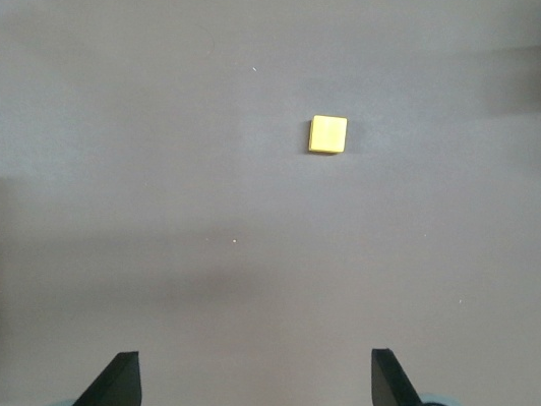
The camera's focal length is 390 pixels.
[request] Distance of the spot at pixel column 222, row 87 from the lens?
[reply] 0.625 m, roughly.
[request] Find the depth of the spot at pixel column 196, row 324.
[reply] That's 0.662 m.
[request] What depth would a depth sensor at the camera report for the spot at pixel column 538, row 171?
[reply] It's roughly 0.618 m from the lens.
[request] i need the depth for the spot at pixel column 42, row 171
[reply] I'd estimate 0.646 m.
